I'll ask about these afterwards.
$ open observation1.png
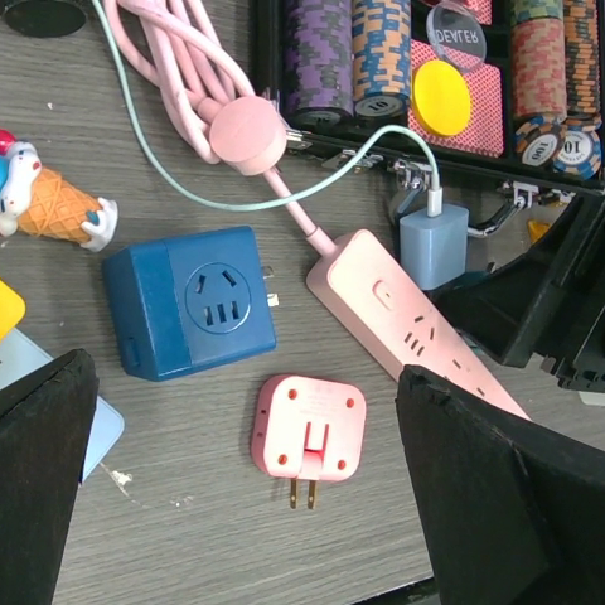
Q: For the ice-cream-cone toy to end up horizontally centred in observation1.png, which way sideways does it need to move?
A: right
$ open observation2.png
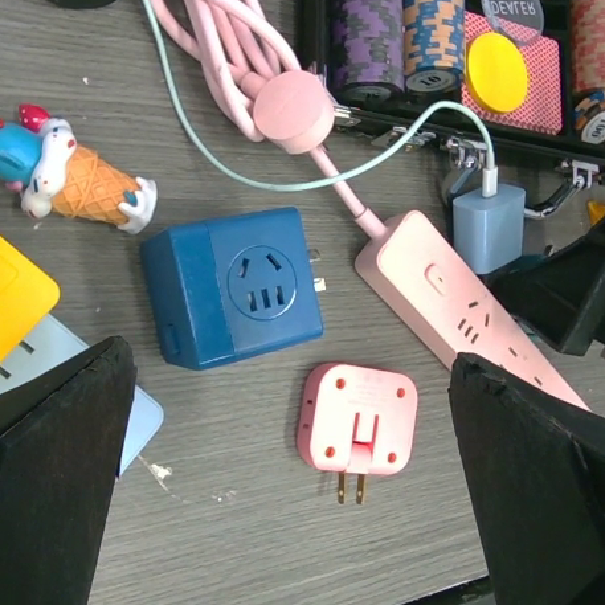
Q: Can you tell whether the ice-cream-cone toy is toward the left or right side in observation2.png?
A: left
